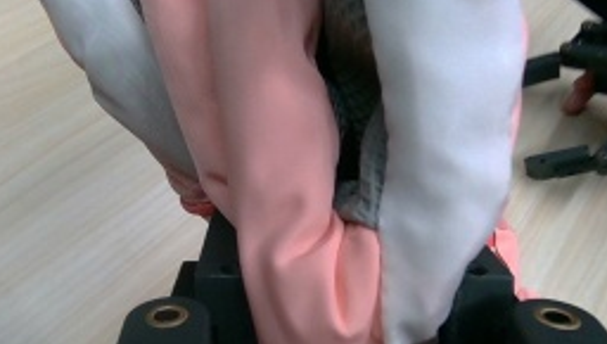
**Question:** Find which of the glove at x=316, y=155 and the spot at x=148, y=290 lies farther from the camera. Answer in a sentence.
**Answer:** As for the glove at x=316, y=155 and the spot at x=148, y=290, the farther away is the spot at x=148, y=290.

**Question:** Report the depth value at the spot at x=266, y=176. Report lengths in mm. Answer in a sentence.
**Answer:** In this image, the depth of the spot at x=266, y=176 is roughly 71 millimeters.

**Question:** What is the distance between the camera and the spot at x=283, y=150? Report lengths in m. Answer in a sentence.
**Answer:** Looking through the camera, the spot at x=283, y=150 is about 0.070 meters away.

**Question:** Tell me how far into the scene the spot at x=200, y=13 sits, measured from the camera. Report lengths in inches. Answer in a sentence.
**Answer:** The camera is separated from the spot at x=200, y=13 by 2.9 inches.

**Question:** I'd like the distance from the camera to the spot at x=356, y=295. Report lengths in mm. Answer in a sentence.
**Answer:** From the lens, the spot at x=356, y=295 is about 72 millimeters away.

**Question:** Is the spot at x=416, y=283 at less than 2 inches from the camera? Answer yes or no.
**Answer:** no

